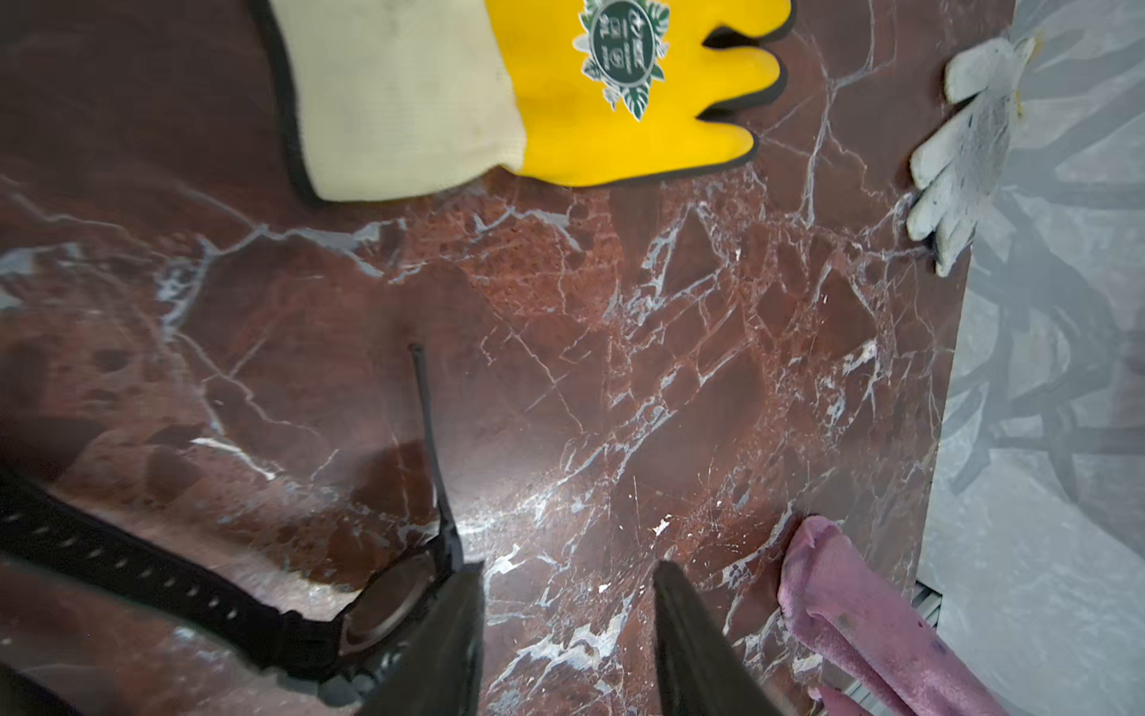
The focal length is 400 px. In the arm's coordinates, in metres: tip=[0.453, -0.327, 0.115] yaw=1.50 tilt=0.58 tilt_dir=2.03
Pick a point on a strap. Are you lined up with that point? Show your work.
Strap: pixel (272, 632)
Going straight down, the gripper lands at: (459, 437)
Gap right in the picture ≈ -0.072 m
Gap up in the picture ≈ -0.045 m
Picture right, in the arm's axes = (cos(yaw), sin(yaw)) = (cos(1.50), sin(1.50)) = (0.071, 0.997)
Picture up, in the arm's axes = (-sin(yaw), cos(yaw)) = (-0.997, 0.071)
Move = gap right × picture right + gap up × picture up = -0.072 × (0.071, 0.997) + (-0.045) × (-0.997, 0.071) = (0.040, -0.075) m
Target = tip + move = (0.453, -0.327) + (0.040, -0.075) = (0.493, -0.402) m
Distance to move = √(0.040² + (-0.075)²) = 0.085 m
Lined up (within 0.02 m)? 0.085 ≥ 0.02, so no
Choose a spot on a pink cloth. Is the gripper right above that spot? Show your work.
Pink cloth: pixel (848, 615)
Going straight down, the gripper lands at: (459, 437)
Gap right in the picture ≈ 0.247 m
Gap up in the picture ≈ -0.152 m
Picture right, in the arm's axes = (cos(yaw), sin(yaw)) = (cos(1.50), sin(1.50)) = (0.071, 0.997)
Picture up, in the arm's axes = (-sin(yaw), cos(yaw)) = (-0.997, 0.071)
Move = gap right × picture right + gap up × picture up = 0.247 × (0.071, 0.997) + (-0.152) × (-0.997, 0.071) = (0.169, 0.235) m
Target = tip + move = (0.453, -0.327) + (0.169, 0.235) = (0.622, -0.092) m
Distance to move = √(0.169² + 0.235²) = 0.289 m
Lined up (within 0.02 m)? 0.289 ≥ 0.02, so no
